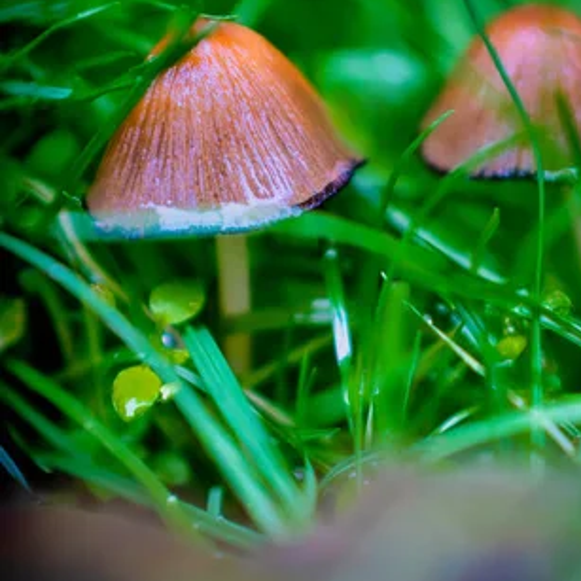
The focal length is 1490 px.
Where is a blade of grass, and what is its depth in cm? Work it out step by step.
Location: (245, 428)
Opposite edges: (192, 326), (284, 530)
Apparent span = √((284 − 192)² + (530 − 326)²) = 224 px
Actual span ≈ 1.5 cm
Distance from the camera = focal length × actual span / apparent span = 1490 × 1.5 / 224 = 10.0 cm
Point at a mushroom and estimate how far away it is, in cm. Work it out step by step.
Location: (220, 154)
Opposite edges: (228, 354), (269, 44)
Apparent span = √((269 − 228)² + (354 − 44)²) = 313 px
Actual span ≈ 2.2 cm
Distance from the camera = focal length × actual span / apparent span = 1490 × 2.2 / 313 = 10.5 cm
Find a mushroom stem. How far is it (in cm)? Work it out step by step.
Location: (235, 296)
Opposite edges: (231, 235), (239, 373)
Apparent span = √((239 − 231)² + (373 − 235)²) = 138 px
Actual span ≈ 1.1 cm
Distance from the camera = focal length × actual span / apparent span = 1490 × 1.1 / 138 = 11.9 cm
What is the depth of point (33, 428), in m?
0.11
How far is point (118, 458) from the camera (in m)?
0.10
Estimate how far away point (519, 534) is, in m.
0.08
